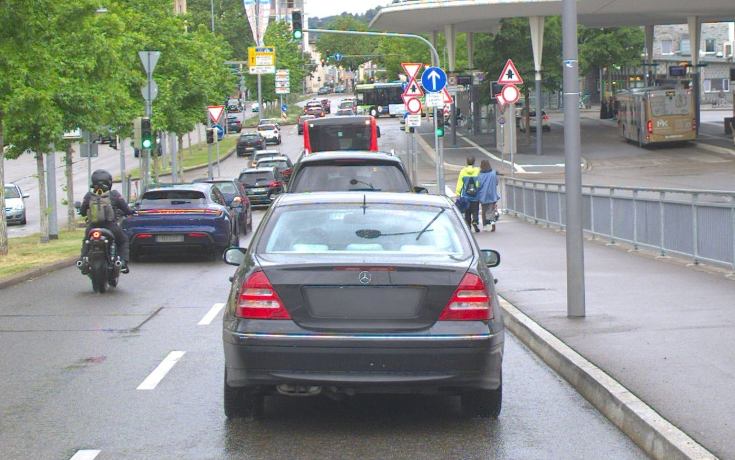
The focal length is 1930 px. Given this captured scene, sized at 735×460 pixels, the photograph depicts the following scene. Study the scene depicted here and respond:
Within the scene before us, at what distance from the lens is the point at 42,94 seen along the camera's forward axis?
3231 centimetres

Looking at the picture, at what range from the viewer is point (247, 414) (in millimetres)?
11613

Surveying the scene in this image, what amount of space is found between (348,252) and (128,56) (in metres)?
39.6

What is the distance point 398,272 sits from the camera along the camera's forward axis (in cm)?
1087

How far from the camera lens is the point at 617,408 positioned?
12.1 meters

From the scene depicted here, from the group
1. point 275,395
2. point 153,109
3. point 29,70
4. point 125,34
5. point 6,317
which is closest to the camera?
point 275,395

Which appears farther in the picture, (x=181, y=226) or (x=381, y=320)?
(x=181, y=226)

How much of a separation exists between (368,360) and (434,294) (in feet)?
1.73

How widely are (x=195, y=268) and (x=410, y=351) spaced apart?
19.9 meters

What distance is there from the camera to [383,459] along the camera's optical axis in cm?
1034

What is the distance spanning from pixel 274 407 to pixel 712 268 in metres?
14.1

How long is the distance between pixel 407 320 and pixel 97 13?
33.4 metres

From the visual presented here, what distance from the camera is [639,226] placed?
104ft

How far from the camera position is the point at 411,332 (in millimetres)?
10830

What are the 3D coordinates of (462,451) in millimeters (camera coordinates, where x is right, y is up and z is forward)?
(526, -1225, 10793)

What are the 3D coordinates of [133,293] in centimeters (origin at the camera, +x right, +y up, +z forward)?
(-295, -79, 2439)

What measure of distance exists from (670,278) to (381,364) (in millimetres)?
12700

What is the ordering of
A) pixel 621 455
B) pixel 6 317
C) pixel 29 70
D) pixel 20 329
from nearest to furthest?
pixel 621 455 → pixel 20 329 → pixel 6 317 → pixel 29 70

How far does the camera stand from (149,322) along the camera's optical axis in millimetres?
19774

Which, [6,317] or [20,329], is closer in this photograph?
[20,329]

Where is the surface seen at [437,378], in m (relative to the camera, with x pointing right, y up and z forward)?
(0.39, -0.82, 10.82)

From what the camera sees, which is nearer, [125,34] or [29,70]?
[29,70]

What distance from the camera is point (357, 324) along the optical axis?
10.8 metres
